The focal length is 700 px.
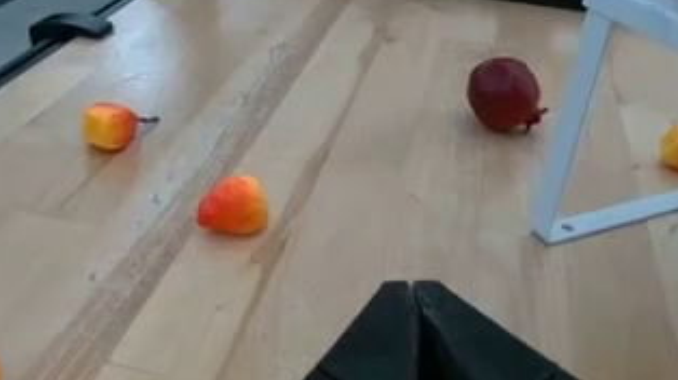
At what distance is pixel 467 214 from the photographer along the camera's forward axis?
1.259 feet

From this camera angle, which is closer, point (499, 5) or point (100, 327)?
point (100, 327)

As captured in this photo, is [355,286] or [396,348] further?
[355,286]

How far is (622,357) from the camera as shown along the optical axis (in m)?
0.302

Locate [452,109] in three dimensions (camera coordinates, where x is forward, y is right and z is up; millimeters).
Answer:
(493, 80, 57)

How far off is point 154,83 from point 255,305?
0.242 m

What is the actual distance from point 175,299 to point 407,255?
11.5cm

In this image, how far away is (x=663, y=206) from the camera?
401 millimetres

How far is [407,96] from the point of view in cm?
50.5

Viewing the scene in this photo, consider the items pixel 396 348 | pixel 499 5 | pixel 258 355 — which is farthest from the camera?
pixel 499 5

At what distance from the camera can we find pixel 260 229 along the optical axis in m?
0.358

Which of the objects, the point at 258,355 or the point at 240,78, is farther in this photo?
the point at 240,78

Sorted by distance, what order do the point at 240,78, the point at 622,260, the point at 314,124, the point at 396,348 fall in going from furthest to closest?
1. the point at 240,78
2. the point at 314,124
3. the point at 622,260
4. the point at 396,348

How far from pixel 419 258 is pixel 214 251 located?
0.334 feet

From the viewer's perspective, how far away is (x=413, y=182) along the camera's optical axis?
1.337 feet

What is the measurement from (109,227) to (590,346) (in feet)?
0.776

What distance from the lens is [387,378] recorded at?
0.071 metres

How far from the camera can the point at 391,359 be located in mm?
76

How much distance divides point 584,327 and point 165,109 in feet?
0.963

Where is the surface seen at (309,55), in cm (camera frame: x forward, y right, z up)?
(55.7, -2.3, 10.7)

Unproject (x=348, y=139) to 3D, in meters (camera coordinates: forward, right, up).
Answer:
(0.447, 0.006, 0.032)

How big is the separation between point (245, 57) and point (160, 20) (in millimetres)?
104

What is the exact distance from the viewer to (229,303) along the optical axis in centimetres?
31.3
